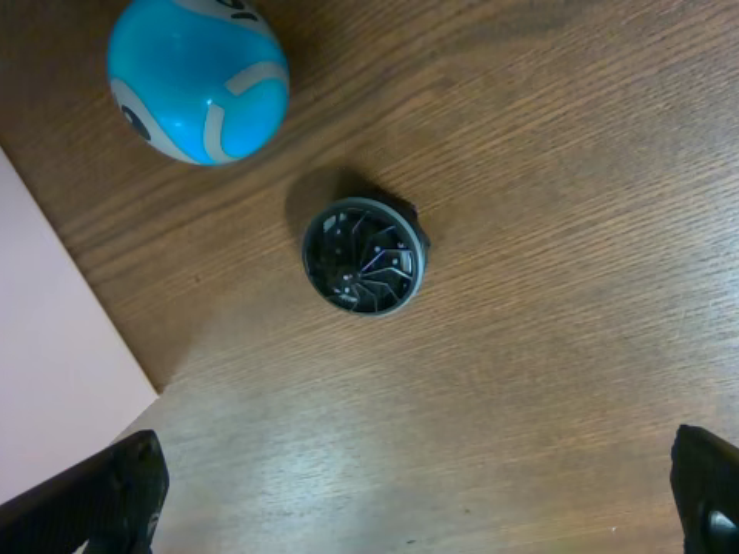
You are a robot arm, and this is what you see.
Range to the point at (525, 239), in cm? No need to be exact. 20
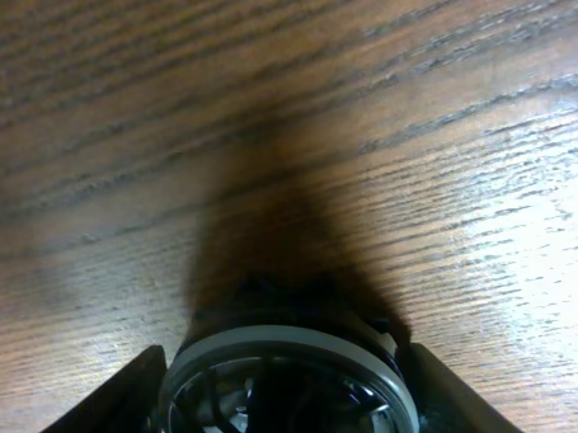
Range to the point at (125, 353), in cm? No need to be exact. 11
